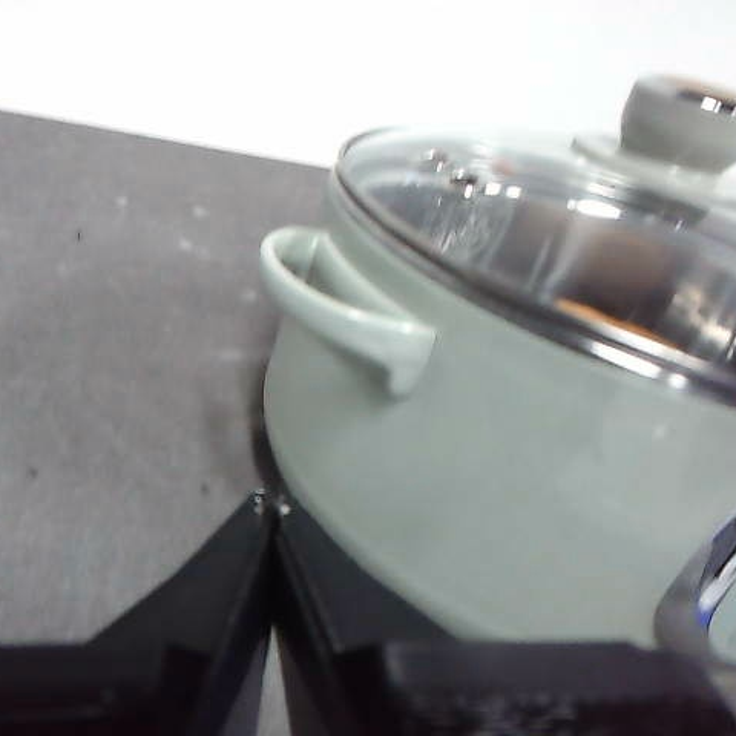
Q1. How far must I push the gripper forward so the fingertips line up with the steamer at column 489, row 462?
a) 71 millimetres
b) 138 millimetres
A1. a

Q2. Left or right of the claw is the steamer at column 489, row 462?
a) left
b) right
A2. b

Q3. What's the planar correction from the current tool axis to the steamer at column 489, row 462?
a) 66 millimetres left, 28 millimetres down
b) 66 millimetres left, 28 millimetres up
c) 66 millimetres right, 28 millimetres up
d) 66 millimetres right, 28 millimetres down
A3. d

